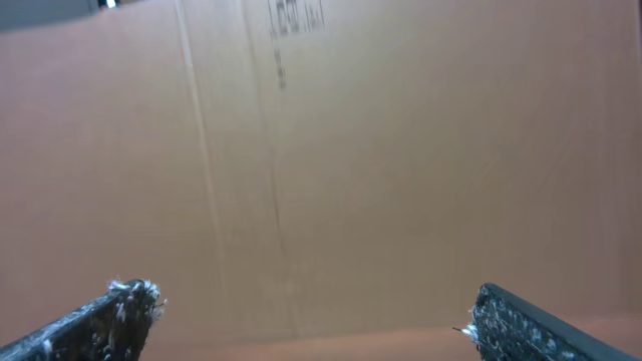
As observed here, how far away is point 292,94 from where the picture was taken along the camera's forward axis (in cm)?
64.1

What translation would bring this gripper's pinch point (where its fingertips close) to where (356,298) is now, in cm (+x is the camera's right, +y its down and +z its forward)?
(7.6, 20.2, 55.0)

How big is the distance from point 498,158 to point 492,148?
22 millimetres

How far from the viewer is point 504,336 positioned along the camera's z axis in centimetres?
8.1

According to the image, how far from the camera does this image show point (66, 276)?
729 mm

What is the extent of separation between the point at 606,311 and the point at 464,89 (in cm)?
46.1

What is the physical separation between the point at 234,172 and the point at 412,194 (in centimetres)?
35.8

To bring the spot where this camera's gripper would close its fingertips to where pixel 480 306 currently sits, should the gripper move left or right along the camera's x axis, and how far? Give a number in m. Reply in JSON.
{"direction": "right", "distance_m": 0.046}

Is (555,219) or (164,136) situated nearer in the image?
(555,219)

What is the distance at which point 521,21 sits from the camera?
22.93 inches

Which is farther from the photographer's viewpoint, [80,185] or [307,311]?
[80,185]

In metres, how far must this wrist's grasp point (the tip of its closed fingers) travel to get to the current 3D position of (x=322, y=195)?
0.551

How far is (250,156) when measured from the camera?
659 mm

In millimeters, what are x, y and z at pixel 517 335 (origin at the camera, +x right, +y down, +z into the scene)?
(47, 37, 76)

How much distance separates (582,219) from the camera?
1.924ft

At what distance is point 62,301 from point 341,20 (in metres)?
0.862

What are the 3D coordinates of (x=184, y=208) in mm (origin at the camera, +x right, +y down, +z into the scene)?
(-283, 61, 684)

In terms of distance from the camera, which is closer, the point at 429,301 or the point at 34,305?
the point at 429,301

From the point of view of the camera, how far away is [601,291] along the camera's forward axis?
585mm

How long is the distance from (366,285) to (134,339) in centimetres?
60.0

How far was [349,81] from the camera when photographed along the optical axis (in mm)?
626

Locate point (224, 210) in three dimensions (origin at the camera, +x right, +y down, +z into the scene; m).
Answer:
(-0.194, 0.064, 0.673)

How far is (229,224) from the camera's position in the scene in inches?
26.50

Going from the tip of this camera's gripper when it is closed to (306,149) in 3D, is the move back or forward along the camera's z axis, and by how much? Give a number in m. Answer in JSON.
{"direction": "forward", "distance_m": 0.550}

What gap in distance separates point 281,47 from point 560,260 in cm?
66.0
